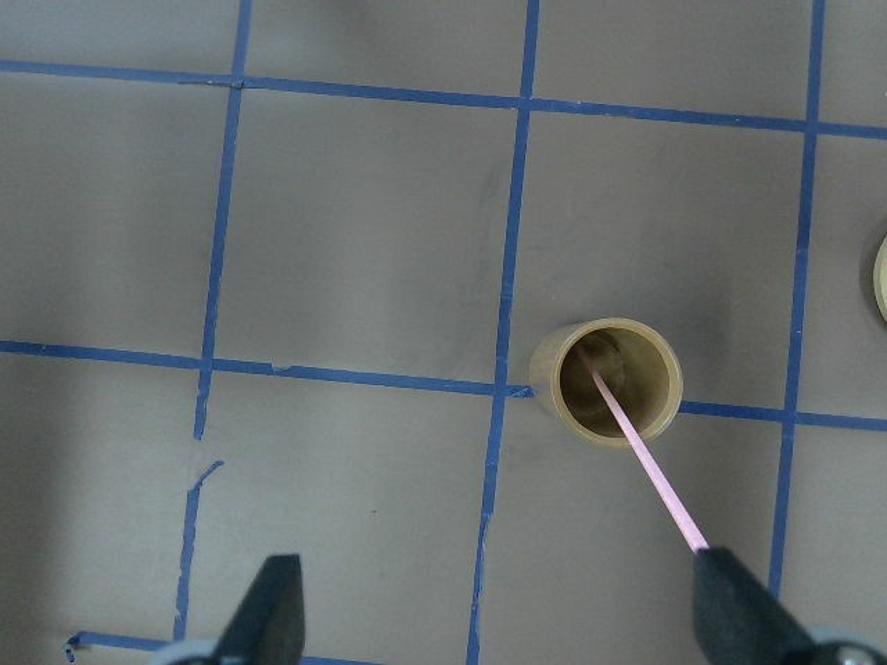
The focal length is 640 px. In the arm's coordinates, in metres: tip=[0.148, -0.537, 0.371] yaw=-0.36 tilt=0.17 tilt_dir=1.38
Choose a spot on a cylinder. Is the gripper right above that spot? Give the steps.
Cylinder: pixel (632, 356)
Where the gripper would land: (477, 436)
Gap right in the image ≈ 0.118 m
Gap up in the image ≈ 0.061 m
Image right, in the arm's axes = (cos(yaw), sin(yaw)) = (cos(-0.36), sin(-0.36)) = (0.936, -0.352)
Image up, in the arm's axes = (-sin(yaw), cos(yaw)) = (0.352, 0.936)
Move = gap right × image right + gap up × image up = 0.118 × (0.936, -0.352) + 0.061 × (0.352, 0.936) = (0.132, 0.016) m
Target = tip + move = (0.148, -0.537) + (0.132, 0.016) = (0.280, -0.521) m
Length of the move = √(0.132² + 0.016²) = 0.133 m
Lined up (within 0.02 m)? 0.133 ≥ 0.02, so no
